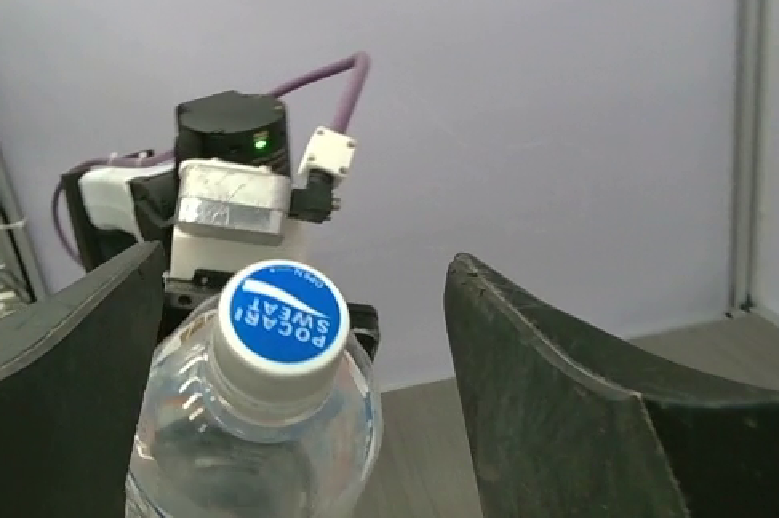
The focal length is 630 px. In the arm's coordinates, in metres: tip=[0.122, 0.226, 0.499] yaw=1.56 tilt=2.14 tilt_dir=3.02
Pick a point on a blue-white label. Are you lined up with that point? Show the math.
Blue-white label: at (287, 312)
Going straight down, the gripper lands at: (325, 386)
Offset right in the picture: about -0.004 m
Offset up in the picture: about -0.016 m, ignoring height (the point only appears above the landing spot because of the viewpoint)
Picture right, in the arm's axes = (cos(yaw), sin(yaw)) = (cos(1.56), sin(1.56)) = (0.011, 1.000)
Picture up, in the arm's axes = (-sin(yaw), cos(yaw)) = (-1.000, 0.011)
Move = offset right * picture right + offset up * picture up = -0.004 * (0.011, 1.000) + (-0.016) * (-1.000, 0.011) = (0.016, -0.004) m
Goal = tip + move = (0.122, 0.226) + (0.016, -0.004) = (0.138, 0.222) m
Distance to move = sqrt(0.016^2 + (-0.004)^2) = 0.016 m
Lined up (within 0.02 m)? 0.016 < 0.02, so yes
